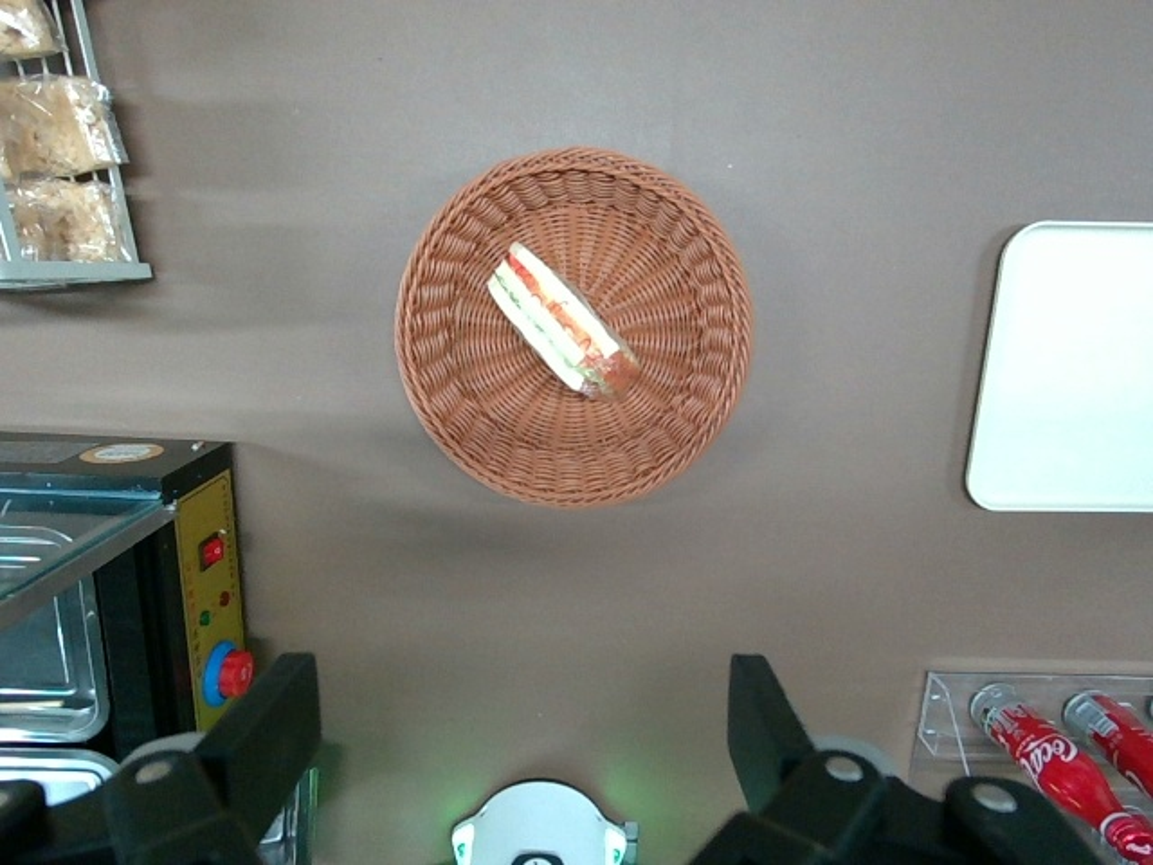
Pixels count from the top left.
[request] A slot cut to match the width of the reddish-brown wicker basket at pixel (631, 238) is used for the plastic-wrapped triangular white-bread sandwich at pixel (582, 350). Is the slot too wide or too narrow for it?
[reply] too wide
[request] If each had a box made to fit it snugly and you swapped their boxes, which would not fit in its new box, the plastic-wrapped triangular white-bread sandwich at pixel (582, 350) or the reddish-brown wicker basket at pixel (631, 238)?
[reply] the reddish-brown wicker basket
